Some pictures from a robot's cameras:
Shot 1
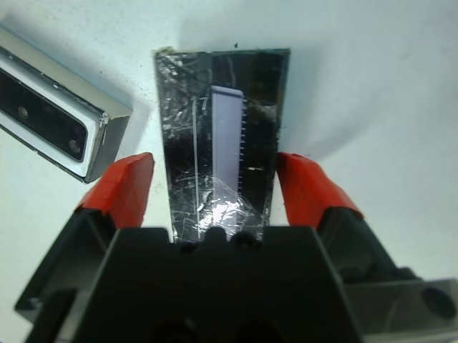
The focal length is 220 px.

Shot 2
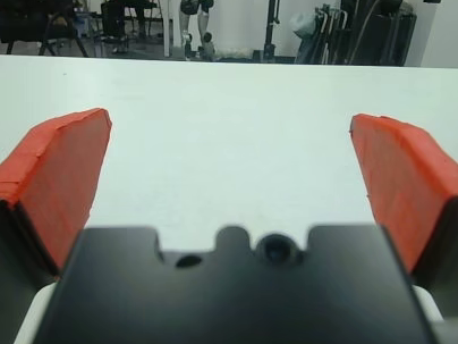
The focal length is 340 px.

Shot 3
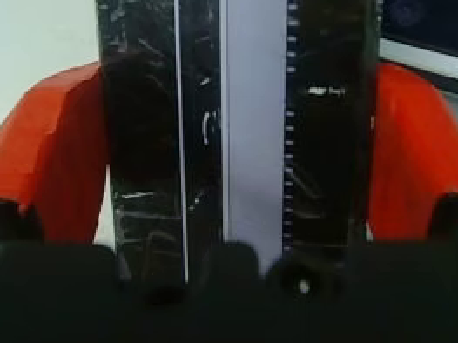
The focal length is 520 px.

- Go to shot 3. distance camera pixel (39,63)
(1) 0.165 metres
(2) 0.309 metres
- (1) 0.165 metres
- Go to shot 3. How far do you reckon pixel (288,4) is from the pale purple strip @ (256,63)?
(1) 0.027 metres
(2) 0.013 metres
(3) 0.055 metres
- (2) 0.013 metres
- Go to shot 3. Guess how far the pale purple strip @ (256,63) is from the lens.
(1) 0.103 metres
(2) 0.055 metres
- (1) 0.103 metres
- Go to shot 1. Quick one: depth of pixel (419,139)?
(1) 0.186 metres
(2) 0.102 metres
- (2) 0.102 metres
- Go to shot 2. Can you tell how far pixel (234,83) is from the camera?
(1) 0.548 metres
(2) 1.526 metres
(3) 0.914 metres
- (1) 0.548 metres
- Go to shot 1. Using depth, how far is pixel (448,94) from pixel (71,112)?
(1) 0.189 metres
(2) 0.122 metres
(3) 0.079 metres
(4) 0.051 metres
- (1) 0.189 metres
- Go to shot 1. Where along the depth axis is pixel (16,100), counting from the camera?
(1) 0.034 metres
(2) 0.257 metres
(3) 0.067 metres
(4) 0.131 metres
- (4) 0.131 metres
